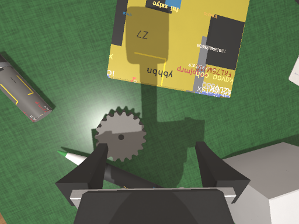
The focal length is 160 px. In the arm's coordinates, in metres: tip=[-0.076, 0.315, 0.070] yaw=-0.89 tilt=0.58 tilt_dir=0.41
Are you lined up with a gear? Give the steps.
Gear: pixel (124, 127)
Going straight down, the gripper lands at: (143, 131)
Gap right in the image ≈ -0.022 m
Gap up in the image ≈ 0.010 m
Image right, in the arm's axes = (cos(yaw), sin(yaw)) = (cos(-0.89), sin(-0.89)) = (0.629, -0.777)
Image up, in the arm's axes = (-sin(yaw), cos(yaw)) = (0.777, 0.629)
Move = gap right · image right + gap up · image up = -0.022 · (0.629, -0.777) + 0.010 · (0.777, 0.629) = (-0.006, 0.023) m
New position = tip + move = (-0.076, 0.315) + (-0.006, 0.023) = (-0.082, 0.338) m
Distance to move = √((-0.006)² + 0.023²) = 0.024 m
Lined up (within 0.02 m)? 0.024 ≥ 0.02, so no
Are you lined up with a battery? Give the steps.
Battery: pixel (22, 93)
Going straight down, the gripper lands at: (143, 131)
Gap right in the image ≈ -0.115 m
Gap up in the image ≈ 0.048 m
Image right, in the arm's axes = (cos(yaw), sin(yaw)) = (cos(-0.89), sin(-0.89)) = (0.629, -0.777)
Image up, in the arm's axes = (-sin(yaw), cos(yaw)) = (0.777, 0.629)
Move = gap right · image right + gap up · image up = -0.115 · (0.629, -0.777) + 0.048 · (0.777, 0.629) = (-0.035, 0.120) m
New position = tip + move = (-0.076, 0.315) + (-0.035, 0.120) = (-0.111, 0.435) m
Distance to move = √((-0.035)² + 0.120²) = 0.125 m
Lined up (within 0.02 m)? 0.125 ≥ 0.02, so no
